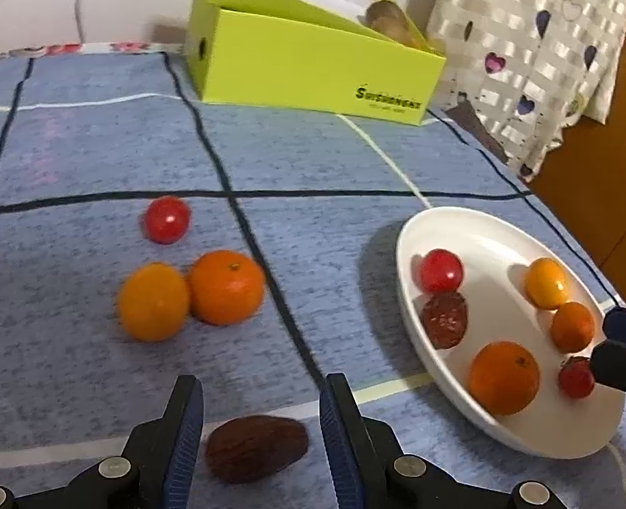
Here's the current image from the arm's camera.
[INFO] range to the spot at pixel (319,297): 231 millimetres
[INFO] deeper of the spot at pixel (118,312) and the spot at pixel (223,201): the spot at pixel (223,201)
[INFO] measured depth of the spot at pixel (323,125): 404 millimetres
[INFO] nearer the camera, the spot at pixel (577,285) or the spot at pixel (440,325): the spot at pixel (440,325)
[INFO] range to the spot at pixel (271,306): 216 millimetres
